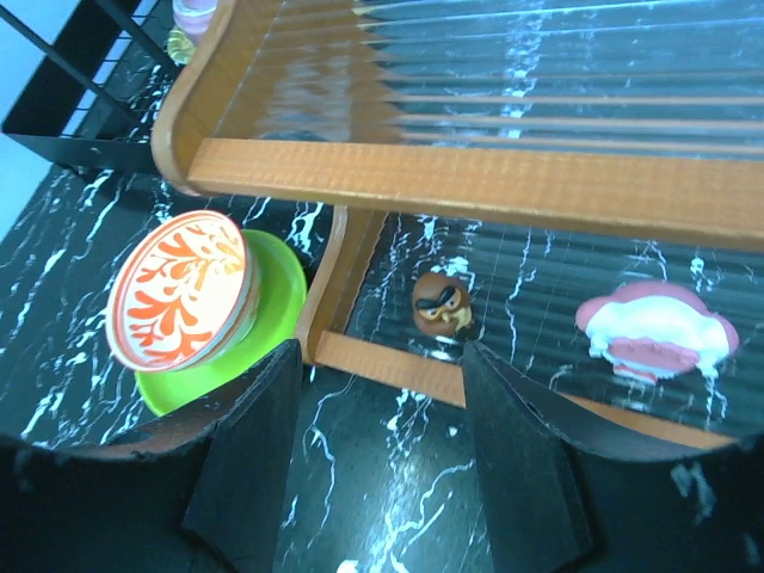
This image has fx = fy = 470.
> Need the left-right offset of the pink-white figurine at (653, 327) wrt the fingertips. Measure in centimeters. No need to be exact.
Right: 10 cm
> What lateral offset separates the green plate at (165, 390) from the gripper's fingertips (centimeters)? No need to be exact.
Left: 16 cm
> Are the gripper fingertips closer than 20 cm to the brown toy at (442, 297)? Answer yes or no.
Yes
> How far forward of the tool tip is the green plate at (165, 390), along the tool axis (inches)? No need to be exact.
Approx. 3 in
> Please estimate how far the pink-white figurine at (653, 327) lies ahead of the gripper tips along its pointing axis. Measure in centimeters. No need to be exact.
Approx. 2 cm
